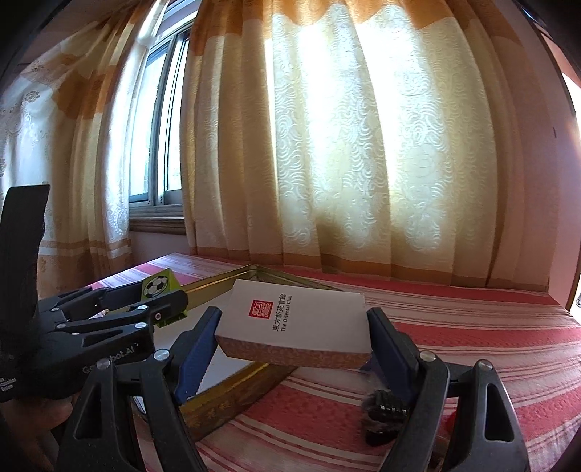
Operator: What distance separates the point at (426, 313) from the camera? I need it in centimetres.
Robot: The point at (426, 313) sits about 32.3 cm away.
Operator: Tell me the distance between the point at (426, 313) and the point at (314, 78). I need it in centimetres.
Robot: Just about 55.7 cm.
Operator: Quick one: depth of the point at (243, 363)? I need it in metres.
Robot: It's 0.224 m away.
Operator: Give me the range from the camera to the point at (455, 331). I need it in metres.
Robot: 0.261 m, roughly.
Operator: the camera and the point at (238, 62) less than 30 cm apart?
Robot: No
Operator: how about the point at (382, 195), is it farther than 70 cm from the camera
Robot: No
